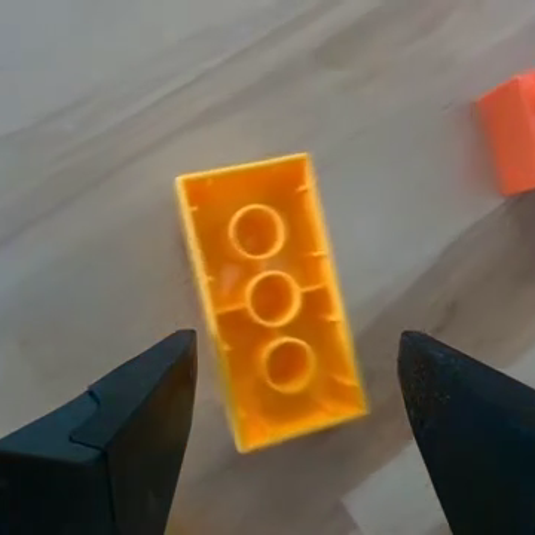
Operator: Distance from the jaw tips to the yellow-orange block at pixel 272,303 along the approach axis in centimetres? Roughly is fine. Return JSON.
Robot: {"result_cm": 1}
